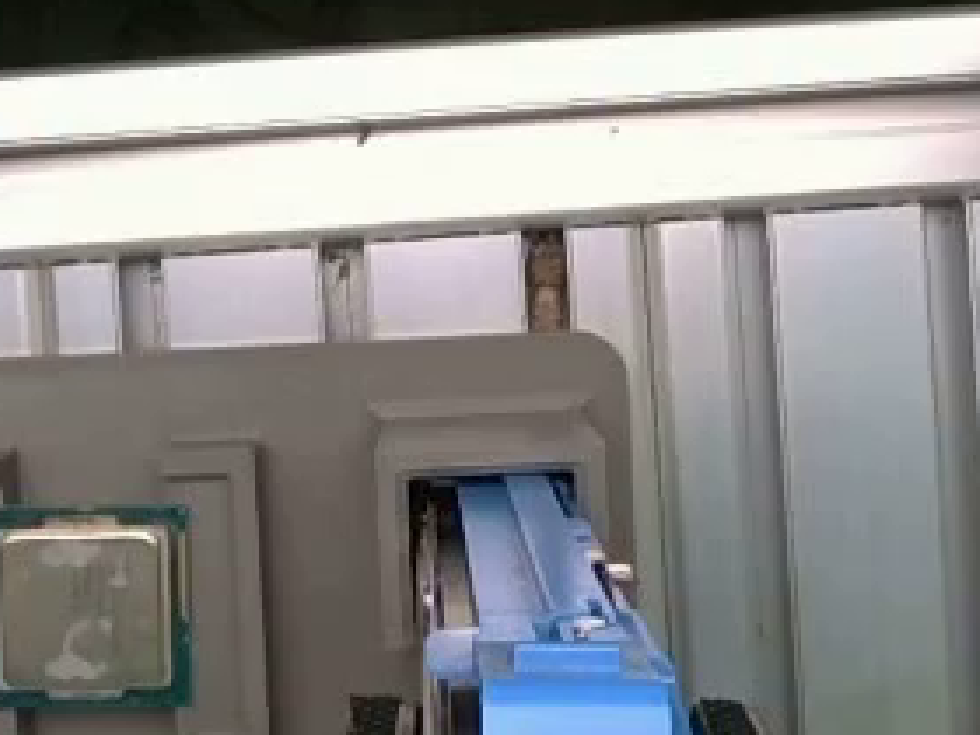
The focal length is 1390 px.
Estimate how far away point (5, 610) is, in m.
0.255
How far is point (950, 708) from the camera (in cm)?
27.8
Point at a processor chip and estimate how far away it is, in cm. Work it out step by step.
Position in the image: (85, 579)
Edges: (89, 509), (89, 701)
Apparent span = 701 - 509 = 192 px
Physical span ≈ 3.6 cm
Distance = focal length * physical span / apparent span = 1390 * 3.6 / 192 = 26.1 cm
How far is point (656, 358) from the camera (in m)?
0.276
